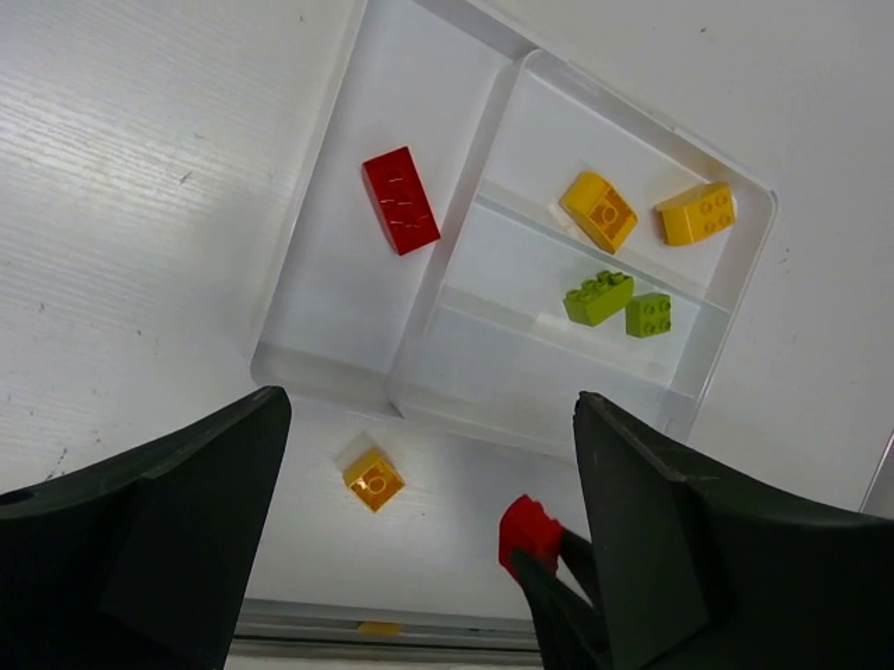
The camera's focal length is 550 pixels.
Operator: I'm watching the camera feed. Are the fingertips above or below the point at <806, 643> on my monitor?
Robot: above
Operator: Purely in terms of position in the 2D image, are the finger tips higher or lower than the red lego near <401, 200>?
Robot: lower
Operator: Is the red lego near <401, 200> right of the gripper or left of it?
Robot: left
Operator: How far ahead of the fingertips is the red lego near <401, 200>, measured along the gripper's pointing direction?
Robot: 21.6 centimetres
